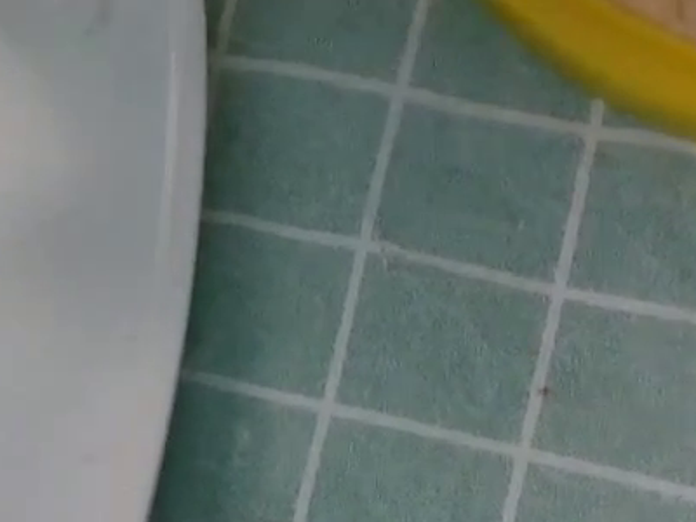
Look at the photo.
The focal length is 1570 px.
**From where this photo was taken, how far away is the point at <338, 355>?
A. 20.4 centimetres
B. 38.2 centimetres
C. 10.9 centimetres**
B. 38.2 centimetres

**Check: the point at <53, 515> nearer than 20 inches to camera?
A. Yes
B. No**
A. Yes

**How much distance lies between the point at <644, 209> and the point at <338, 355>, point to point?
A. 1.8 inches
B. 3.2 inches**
B. 3.2 inches

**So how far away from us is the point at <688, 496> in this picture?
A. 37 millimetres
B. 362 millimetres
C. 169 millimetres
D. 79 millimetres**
B. 362 millimetres

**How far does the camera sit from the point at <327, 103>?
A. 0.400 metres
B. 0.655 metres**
A. 0.400 metres

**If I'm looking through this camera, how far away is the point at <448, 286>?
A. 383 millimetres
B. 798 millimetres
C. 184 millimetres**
A. 383 millimetres

